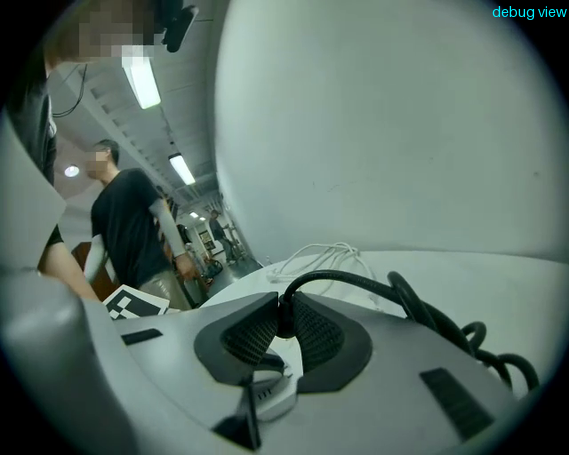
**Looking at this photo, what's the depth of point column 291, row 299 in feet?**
0.3

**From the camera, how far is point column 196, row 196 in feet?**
10.7

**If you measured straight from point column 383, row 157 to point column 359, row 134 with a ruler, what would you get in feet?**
0.2

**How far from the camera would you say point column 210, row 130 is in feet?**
5.0

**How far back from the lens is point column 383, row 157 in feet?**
0.7

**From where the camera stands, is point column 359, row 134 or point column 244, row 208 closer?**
point column 359, row 134

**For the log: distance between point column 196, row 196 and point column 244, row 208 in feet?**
8.7

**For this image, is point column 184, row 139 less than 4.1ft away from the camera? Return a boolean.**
false

